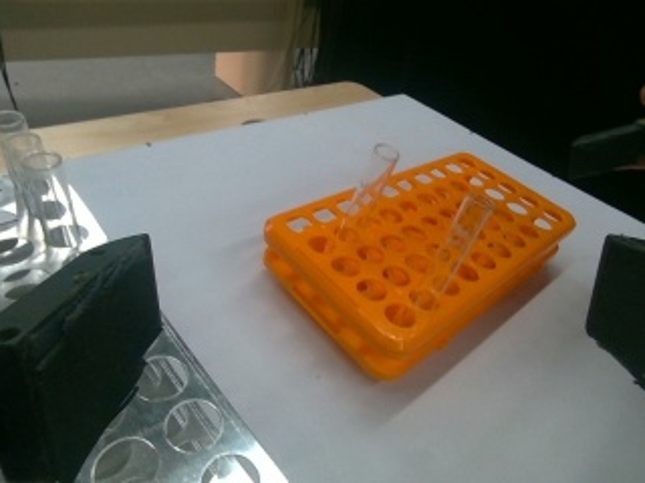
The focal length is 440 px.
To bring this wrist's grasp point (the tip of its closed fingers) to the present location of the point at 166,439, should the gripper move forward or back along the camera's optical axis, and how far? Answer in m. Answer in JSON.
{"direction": "forward", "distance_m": 0.029}

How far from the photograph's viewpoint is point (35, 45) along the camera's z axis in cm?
133.1

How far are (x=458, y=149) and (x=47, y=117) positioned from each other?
1772mm

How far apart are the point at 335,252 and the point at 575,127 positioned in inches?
40.63

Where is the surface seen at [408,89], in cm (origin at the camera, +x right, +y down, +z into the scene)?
(28.5, -50.5, 144.3)

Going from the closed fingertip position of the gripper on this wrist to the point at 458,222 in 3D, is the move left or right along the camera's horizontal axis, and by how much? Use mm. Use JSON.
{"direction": "right", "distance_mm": 59}

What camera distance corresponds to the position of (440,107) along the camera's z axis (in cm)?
136.4

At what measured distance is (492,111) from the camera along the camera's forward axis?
1.22 m

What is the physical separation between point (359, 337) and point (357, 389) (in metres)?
0.04

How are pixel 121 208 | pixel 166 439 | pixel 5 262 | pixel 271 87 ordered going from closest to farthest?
pixel 166 439, pixel 5 262, pixel 121 208, pixel 271 87

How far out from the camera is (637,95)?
0.94 metres

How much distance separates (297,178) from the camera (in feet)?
1.38

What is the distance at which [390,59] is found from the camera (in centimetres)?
146.8

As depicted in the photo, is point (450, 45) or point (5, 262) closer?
point (5, 262)

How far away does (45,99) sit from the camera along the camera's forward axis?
1838 mm

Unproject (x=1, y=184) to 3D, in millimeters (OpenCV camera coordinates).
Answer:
(-166, -30, 224)

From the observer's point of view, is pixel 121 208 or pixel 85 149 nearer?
pixel 121 208

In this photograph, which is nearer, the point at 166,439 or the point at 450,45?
the point at 166,439

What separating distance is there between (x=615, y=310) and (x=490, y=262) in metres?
0.22

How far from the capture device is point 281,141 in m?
0.47

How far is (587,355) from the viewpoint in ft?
1.02

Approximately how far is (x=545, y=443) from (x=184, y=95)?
218.3 centimetres

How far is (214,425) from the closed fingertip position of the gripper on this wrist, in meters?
0.08

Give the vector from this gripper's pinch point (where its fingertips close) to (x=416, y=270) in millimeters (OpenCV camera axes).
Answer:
(50, 13, 175)

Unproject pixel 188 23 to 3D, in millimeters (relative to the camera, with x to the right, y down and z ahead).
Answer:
(-490, -801, 1589)

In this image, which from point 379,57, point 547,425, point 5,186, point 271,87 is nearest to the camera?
point 5,186

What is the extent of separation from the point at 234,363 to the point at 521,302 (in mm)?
228
